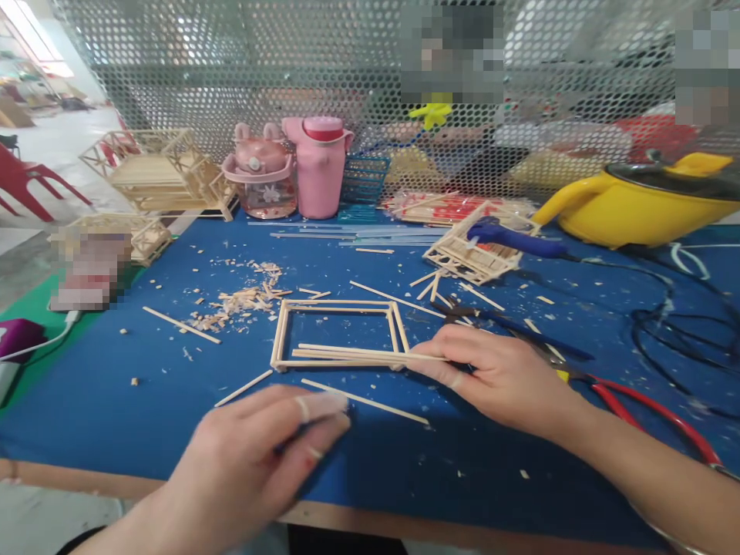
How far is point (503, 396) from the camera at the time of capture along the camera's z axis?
199 mm

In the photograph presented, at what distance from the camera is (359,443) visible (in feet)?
0.707

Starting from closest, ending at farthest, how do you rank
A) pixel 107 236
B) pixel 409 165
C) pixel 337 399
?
pixel 337 399 < pixel 107 236 < pixel 409 165

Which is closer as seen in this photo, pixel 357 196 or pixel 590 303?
pixel 590 303

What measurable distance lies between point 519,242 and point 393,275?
0.161m

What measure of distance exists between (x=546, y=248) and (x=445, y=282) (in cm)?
12.2

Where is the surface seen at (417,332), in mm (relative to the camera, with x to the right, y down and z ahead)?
(52, 86, 311)

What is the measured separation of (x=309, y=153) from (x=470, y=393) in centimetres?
42.4

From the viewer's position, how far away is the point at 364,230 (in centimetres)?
45.9

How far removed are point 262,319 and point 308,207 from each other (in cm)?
29.3

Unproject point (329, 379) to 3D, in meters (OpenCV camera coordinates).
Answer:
(-0.042, 0.138, 0.246)

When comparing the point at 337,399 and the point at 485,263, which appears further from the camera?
the point at 485,263

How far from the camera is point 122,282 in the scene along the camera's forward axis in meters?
0.282

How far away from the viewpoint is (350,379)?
25.2 centimetres

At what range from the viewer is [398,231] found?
476mm

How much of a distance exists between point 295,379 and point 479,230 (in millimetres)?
343

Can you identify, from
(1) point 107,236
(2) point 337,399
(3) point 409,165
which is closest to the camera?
(2) point 337,399

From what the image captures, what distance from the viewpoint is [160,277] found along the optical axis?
295 millimetres

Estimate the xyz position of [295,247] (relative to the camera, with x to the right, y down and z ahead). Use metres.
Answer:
(-0.128, -0.068, 0.392)

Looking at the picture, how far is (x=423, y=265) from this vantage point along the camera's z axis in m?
0.413

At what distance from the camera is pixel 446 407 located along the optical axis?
25.6cm

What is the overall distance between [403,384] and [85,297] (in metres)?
0.412

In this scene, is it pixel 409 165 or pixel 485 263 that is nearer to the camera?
pixel 485 263
